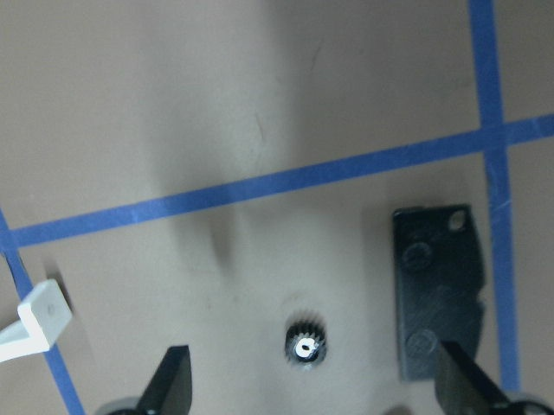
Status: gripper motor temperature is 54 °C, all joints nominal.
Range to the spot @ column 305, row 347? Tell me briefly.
0.206 m, roughly.
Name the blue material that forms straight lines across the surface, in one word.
Tape
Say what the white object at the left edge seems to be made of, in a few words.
Smooth white plastic
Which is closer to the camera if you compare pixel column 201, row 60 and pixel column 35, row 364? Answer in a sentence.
Pixel column 201, row 60 sits closer.
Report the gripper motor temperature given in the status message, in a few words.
54 °C
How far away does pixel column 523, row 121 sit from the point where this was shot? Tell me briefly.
Somewhere near 0.176 m.
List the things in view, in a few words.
Blue tape, black rectangular part, small dark ribbed part, white piece, gripper fingers
